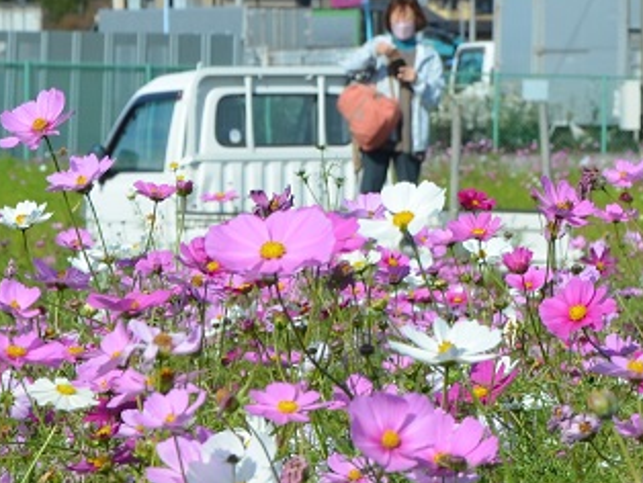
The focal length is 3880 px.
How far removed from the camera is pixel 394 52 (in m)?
17.2

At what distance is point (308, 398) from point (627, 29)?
51.4m

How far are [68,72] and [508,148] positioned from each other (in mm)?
6509

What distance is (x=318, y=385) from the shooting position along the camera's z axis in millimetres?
5775

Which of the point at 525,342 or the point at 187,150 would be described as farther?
the point at 187,150

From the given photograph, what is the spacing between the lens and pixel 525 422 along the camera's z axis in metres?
6.19

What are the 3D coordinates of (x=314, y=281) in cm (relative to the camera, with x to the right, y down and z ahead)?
(-1, 6, 545)

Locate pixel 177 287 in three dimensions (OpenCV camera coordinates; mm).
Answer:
(-222, 71, 5973)

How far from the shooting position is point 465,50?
72.6 metres

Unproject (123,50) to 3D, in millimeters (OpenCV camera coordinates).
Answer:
(-3673, -3559, 72122)

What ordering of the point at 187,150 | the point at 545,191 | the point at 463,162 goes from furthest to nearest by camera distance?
the point at 463,162 → the point at 187,150 → the point at 545,191

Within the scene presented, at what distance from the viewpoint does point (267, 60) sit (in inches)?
2729

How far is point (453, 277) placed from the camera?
8.18 meters

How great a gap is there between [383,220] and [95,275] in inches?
63.9

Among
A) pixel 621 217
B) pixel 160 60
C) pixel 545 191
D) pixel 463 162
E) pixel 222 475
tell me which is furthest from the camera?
pixel 160 60

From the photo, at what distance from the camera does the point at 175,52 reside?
72788 millimetres

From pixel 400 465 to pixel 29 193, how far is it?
28032 mm

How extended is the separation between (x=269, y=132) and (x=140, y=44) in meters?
50.8

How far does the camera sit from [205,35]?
7386 cm

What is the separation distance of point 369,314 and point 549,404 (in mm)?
556

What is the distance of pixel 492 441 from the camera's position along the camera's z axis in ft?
12.6
